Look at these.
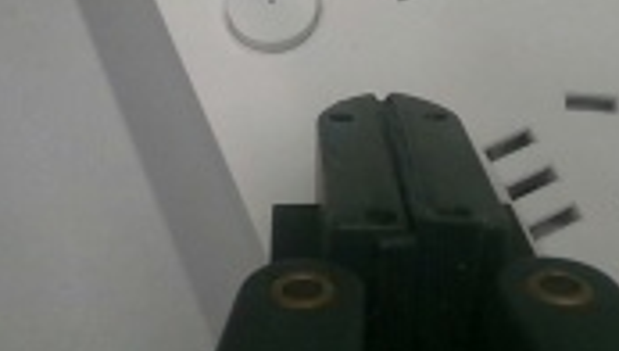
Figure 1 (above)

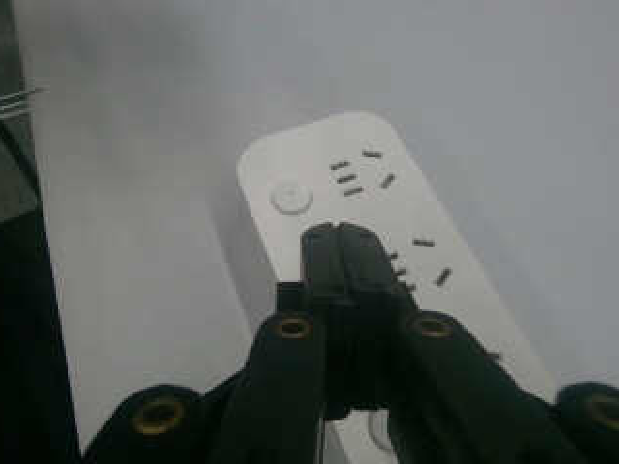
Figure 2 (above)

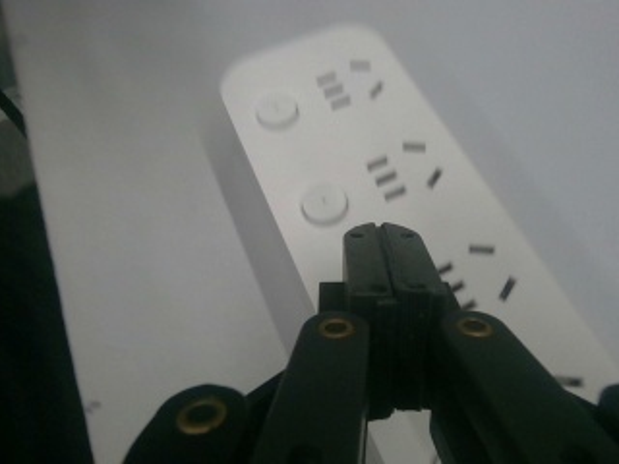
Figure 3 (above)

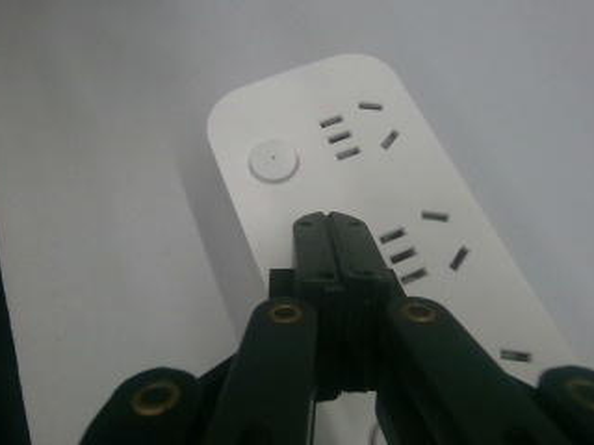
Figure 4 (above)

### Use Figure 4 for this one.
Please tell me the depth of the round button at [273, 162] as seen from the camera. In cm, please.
12.3

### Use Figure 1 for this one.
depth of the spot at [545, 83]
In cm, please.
11.7

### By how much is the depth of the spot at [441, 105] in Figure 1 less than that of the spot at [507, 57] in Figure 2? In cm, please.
12.6

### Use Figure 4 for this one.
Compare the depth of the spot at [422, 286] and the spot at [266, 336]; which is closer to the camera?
spot at [266, 336]

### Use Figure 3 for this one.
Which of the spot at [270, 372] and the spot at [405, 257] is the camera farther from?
spot at [270, 372]

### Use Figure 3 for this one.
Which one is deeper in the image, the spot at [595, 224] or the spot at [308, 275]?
spot at [595, 224]

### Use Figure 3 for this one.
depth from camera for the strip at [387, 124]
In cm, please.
14.7

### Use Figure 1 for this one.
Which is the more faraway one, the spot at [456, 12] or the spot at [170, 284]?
spot at [170, 284]

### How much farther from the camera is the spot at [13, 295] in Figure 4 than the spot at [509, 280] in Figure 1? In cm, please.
6.8

